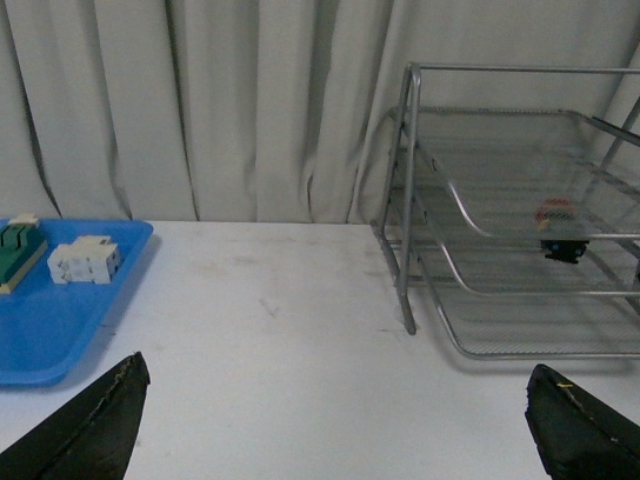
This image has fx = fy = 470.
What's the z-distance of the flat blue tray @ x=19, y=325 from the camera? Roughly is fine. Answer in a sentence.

The flat blue tray @ x=19, y=325 sits 52 centimetres from the camera.

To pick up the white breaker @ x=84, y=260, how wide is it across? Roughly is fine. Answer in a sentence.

The white breaker @ x=84, y=260 is approximately 9 centimetres in width.

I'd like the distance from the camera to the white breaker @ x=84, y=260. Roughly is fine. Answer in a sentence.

From the lens, the white breaker @ x=84, y=260 is about 58 centimetres away.

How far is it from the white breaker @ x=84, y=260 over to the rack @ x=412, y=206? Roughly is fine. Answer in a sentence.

The white breaker @ x=84, y=260 and the rack @ x=412, y=206 are 40 centimetres apart.

